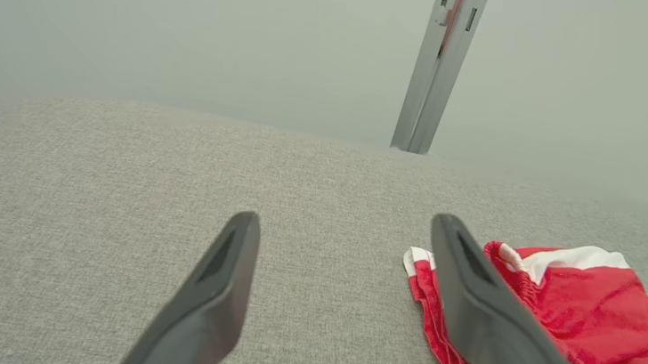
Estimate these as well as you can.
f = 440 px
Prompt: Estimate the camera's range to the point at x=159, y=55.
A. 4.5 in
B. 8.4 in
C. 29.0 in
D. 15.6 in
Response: C

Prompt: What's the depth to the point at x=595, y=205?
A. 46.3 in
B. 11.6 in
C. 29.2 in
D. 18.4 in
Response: D

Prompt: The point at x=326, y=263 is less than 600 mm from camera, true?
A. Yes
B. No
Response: A

